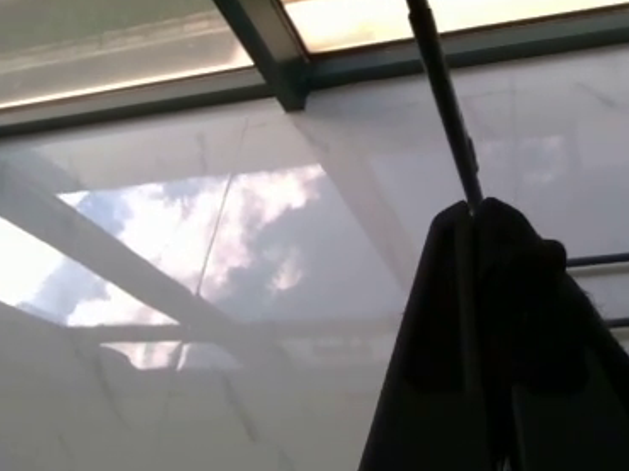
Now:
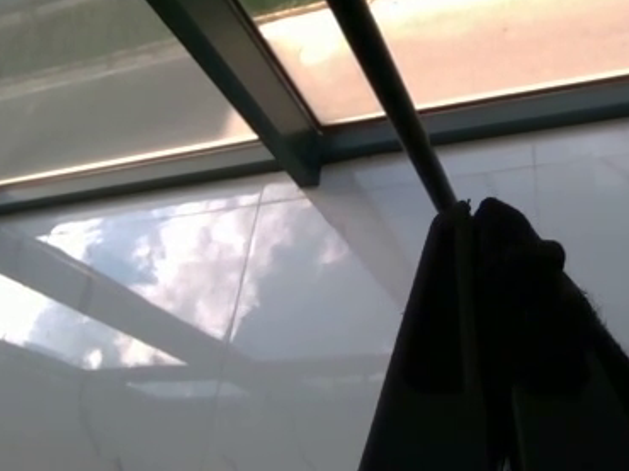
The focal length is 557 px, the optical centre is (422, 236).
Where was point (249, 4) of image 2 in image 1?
out of view
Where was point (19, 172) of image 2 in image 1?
[8, 97]
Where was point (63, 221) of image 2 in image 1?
[48, 148]
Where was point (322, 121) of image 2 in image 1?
[310, 49]
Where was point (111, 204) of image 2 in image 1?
[100, 130]
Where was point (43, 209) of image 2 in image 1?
[29, 135]
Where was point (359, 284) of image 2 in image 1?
[339, 196]
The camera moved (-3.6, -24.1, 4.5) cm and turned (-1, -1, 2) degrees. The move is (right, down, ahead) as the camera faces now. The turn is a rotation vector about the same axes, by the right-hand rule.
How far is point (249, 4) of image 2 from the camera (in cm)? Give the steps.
Match in image 1: out of view, so can't triangulate
Estimated depth: about 123.2 cm
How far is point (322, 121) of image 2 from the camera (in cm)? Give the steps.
Match in image 1: (310, 49)
Lens distortion: small
With the camera's turn undone = (310, 49) rotated by (1, 1, -2) degrees = (313, 43)
Disparity in y = 43 - 121 = -78 px
Pixels from centre = 43 - 236 = -193 px
Depth = (focal length * move down - pixels from centre * move ahead) / disparity = (557 * (-24.1) - (-193) * 4.5) / (-78) = (-13423.7 - (-868.5)) / (-78) = -12555.2 / (-78) = 161.0 cm
